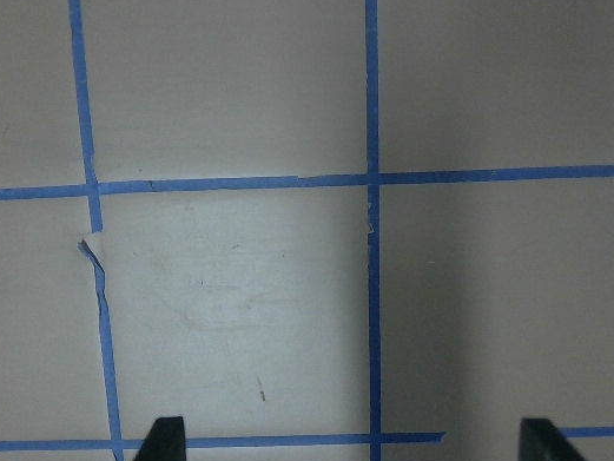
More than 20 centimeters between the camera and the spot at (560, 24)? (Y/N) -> Y
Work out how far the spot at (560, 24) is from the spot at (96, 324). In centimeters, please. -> Best guess: 47.1 centimeters.
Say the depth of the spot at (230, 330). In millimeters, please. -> 490 millimeters.
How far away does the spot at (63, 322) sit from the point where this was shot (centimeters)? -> I'd say 49.0 centimeters.
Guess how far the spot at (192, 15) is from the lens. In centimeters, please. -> It's roughly 44.6 centimeters from the lens.
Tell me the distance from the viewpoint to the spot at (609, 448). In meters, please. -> Estimated at 0.505 meters.
